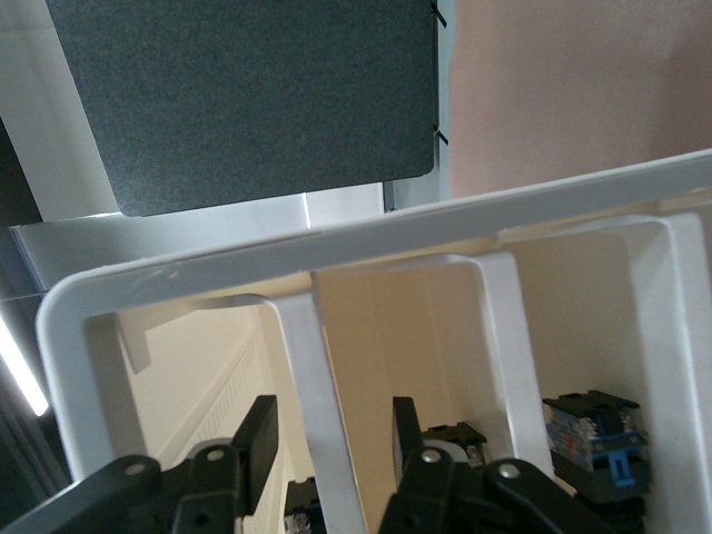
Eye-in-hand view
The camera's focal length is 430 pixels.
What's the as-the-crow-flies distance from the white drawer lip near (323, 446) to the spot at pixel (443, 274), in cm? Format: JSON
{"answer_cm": 8.9}
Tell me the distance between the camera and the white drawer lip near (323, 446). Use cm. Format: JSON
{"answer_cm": 13.2}
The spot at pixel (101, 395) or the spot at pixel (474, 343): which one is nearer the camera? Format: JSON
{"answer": "spot at pixel (101, 395)"}
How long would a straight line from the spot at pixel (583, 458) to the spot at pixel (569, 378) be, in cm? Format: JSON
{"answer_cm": 4.1}
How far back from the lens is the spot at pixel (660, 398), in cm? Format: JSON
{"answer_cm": 17.2}
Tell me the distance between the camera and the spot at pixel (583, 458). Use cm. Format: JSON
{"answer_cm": 19.1}
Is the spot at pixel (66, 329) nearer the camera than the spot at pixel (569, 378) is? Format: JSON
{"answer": true}
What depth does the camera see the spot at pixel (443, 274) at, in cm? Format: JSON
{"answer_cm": 18.7}
